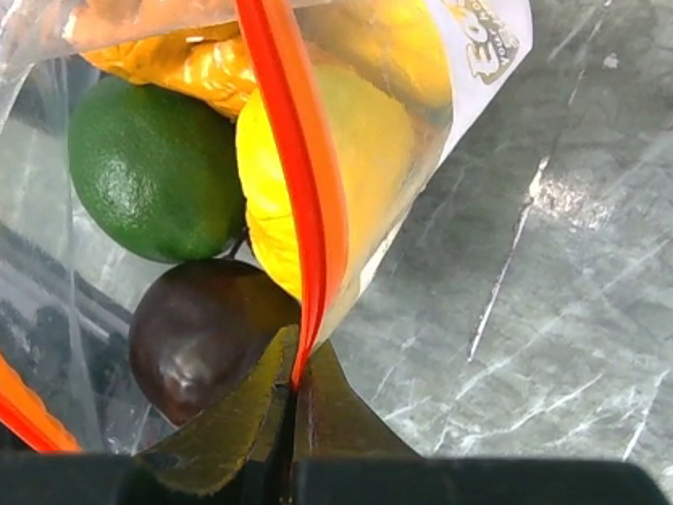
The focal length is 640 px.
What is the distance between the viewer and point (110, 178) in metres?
0.196

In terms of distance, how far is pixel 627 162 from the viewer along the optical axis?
0.813ft

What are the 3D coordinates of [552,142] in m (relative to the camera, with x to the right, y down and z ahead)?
(0.088, -0.045, 0.261)

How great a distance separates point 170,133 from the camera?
0.638ft

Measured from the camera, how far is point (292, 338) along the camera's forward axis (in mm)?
136

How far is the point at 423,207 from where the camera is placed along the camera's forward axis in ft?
0.993

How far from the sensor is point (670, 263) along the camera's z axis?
0.817ft

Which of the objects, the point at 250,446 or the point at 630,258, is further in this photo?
the point at 630,258

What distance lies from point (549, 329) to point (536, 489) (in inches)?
10.51

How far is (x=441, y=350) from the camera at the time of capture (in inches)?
12.61

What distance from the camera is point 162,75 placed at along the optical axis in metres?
0.191

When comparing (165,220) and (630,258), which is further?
(630,258)

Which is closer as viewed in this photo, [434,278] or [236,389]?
[236,389]

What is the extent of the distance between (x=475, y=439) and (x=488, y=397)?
1.08 inches

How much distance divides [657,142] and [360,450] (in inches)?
8.27

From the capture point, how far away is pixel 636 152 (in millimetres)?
245

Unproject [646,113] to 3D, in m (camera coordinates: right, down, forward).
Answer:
(0.116, -0.052, 0.239)

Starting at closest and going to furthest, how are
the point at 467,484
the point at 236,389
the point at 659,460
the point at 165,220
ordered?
the point at 467,484, the point at 236,389, the point at 165,220, the point at 659,460

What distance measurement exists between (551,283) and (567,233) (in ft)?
0.078

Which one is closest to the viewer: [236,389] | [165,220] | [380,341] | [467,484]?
[467,484]

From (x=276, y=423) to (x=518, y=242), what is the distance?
213 millimetres

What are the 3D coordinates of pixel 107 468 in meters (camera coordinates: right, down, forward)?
(-0.013, 0.012, 0.034)
